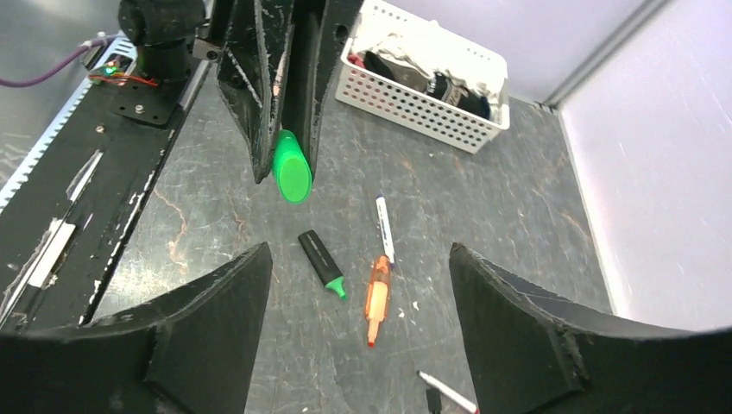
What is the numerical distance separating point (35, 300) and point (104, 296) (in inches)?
2.18

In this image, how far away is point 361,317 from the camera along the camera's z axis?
455 millimetres

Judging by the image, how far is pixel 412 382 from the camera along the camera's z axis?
437mm

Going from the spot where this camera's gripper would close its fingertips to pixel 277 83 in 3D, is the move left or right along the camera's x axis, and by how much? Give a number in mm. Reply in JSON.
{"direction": "left", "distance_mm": 39}

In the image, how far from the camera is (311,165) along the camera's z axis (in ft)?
0.613

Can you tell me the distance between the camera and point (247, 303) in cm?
11.8

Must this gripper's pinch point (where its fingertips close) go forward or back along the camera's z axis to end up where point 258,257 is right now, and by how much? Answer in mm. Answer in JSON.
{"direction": "back", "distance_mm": 20}

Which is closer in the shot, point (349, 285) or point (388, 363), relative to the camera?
point (388, 363)

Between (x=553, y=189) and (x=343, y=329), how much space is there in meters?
0.496

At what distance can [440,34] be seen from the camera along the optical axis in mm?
664

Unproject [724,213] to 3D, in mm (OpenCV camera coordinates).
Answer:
(497, 7, 510)

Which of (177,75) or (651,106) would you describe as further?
(651,106)

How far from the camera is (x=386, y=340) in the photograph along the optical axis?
452 mm

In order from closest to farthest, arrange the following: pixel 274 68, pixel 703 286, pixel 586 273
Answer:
1. pixel 274 68
2. pixel 703 286
3. pixel 586 273

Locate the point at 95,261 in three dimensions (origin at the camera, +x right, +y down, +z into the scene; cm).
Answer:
(-28.4, 5.6, 39.0)

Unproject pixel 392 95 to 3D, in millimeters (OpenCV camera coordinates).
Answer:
(44, -178, 588)

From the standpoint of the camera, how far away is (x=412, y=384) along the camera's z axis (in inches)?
17.18

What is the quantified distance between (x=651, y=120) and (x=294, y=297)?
0.670 meters

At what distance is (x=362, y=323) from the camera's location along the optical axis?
0.453 meters

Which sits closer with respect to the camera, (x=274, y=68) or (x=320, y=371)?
(x=274, y=68)

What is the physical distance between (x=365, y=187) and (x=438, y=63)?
0.261 metres

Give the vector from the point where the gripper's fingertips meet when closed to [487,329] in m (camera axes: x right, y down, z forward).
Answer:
(0.036, 0.017, -0.046)

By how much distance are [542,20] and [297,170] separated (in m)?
0.777

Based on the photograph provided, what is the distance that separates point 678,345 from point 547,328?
0.097 ft

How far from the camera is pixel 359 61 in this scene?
1.865 feet

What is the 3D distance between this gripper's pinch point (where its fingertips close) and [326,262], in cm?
31.7

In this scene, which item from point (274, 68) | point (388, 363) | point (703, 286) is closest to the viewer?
point (274, 68)
